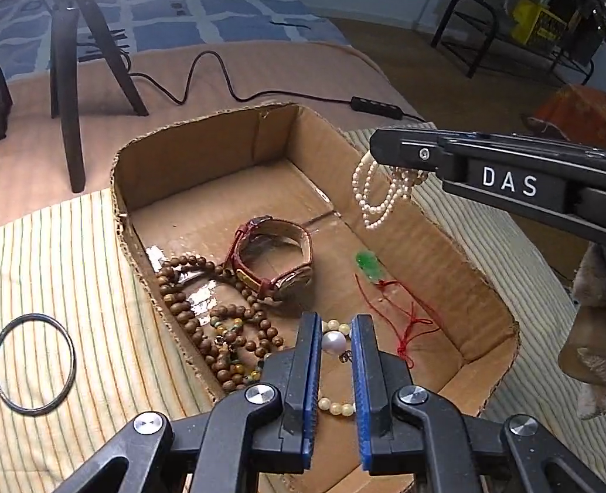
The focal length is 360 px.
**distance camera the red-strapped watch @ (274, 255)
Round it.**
about 10 inches

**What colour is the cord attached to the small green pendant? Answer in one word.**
Red

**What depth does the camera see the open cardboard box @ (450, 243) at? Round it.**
about 9 inches

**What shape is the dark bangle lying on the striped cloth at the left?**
It is a round ring.

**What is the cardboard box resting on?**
The cardboard box is on a striped cloth.

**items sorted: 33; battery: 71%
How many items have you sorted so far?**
33 items

